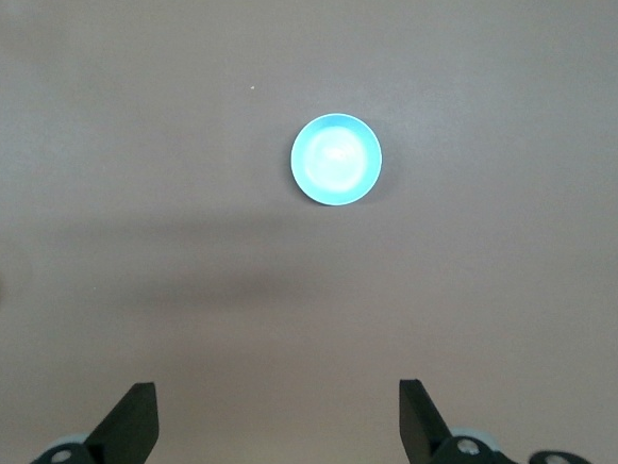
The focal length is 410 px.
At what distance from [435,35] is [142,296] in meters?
0.564

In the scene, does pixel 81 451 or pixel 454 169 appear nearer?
pixel 81 451

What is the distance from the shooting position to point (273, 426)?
65.5 centimetres

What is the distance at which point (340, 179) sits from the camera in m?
0.583

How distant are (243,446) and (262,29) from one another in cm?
63.6

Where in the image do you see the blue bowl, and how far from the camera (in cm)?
[336, 160], 57.9 cm

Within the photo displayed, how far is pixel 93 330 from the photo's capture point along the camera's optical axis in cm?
63.9

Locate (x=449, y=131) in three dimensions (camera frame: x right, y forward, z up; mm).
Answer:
(195, 573, 139)

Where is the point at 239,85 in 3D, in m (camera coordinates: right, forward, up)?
(-0.096, 0.572, 0.203)

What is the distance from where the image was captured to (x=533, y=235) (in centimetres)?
59.3

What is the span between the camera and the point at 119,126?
586 mm

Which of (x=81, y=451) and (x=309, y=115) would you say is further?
(x=309, y=115)

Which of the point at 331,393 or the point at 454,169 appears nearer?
the point at 454,169

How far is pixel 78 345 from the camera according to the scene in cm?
64.4

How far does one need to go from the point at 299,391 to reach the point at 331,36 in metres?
0.524

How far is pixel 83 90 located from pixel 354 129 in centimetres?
38.7

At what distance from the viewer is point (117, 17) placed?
22.12 inches

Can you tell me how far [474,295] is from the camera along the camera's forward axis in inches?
24.02
